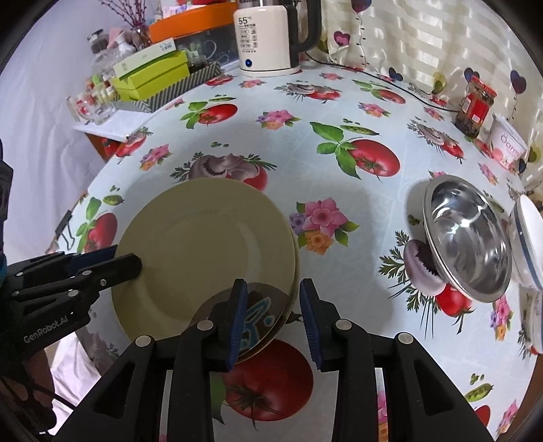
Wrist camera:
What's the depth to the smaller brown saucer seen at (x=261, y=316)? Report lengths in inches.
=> About 4.6 inches
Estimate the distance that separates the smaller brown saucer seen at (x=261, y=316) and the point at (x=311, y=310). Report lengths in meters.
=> About 0.038 meters
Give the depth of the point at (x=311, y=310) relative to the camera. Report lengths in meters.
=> About 0.091 meters
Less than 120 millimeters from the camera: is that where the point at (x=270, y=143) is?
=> No
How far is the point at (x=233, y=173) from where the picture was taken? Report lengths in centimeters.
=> About 21.6 centimeters
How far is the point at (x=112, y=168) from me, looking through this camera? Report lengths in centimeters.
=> About 26.2 centimeters
